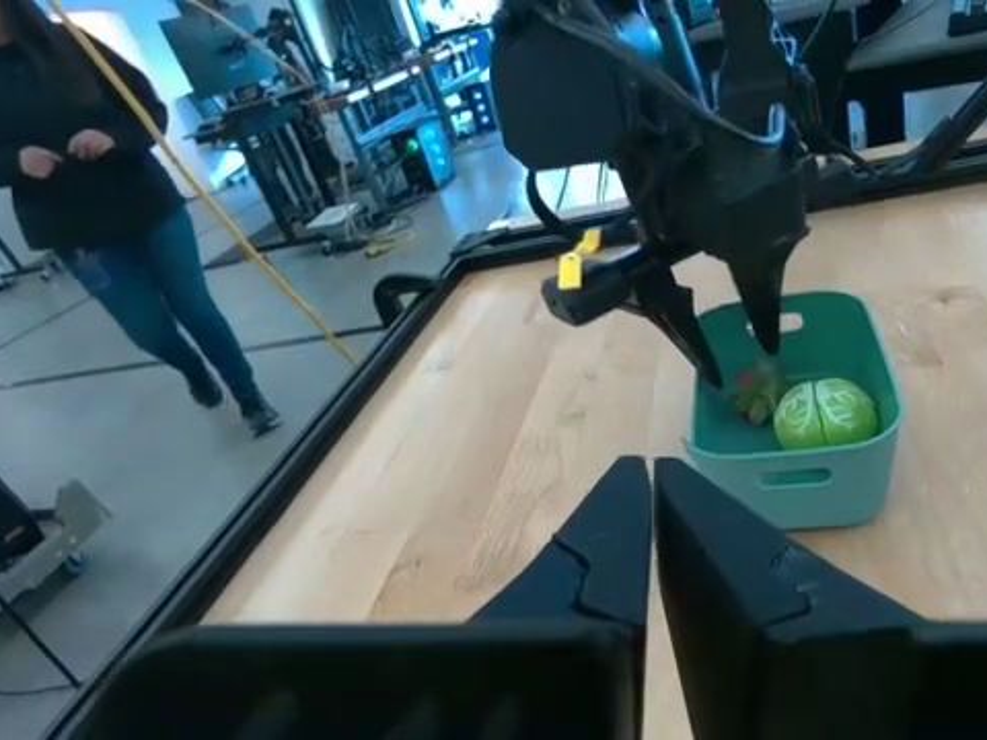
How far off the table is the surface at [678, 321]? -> roughly 0.089 m
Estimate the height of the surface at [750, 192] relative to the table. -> roughly 0.157 m
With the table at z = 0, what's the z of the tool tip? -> roughly 0.186 m
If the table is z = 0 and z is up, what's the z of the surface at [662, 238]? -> roughly 0.134 m
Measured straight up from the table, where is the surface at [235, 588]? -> roughly 0.000 m
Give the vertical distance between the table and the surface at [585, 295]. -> roughly 0.125 m
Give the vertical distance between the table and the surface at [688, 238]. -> roughly 0.132 m
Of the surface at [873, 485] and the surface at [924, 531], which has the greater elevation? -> the surface at [873, 485]
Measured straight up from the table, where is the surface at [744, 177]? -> roughly 0.163 m
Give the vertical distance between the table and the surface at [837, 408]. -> roughly 0.040 m
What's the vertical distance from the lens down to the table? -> roughly 0.260 m
